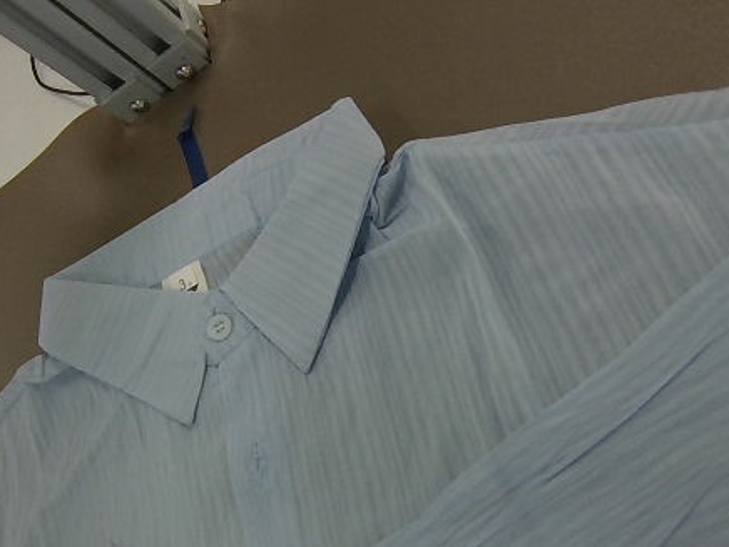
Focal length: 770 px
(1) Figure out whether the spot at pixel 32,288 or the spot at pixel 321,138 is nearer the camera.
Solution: spot at pixel 321,138
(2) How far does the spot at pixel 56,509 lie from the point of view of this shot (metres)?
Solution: 0.369
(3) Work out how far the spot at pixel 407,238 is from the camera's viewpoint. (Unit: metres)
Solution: 0.317
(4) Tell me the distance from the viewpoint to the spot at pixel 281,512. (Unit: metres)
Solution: 0.311
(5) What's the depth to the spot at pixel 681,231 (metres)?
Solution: 0.270
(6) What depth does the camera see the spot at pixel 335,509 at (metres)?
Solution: 0.300
